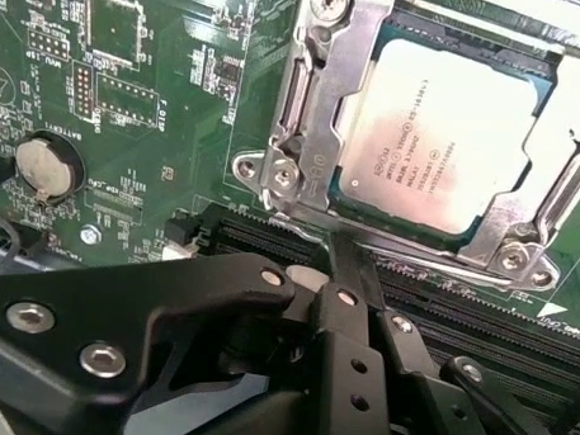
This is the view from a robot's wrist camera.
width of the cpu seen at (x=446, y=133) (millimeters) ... 44
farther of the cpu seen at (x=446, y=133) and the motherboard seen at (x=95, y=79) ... motherboard
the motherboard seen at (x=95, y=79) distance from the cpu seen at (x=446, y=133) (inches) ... 4.1
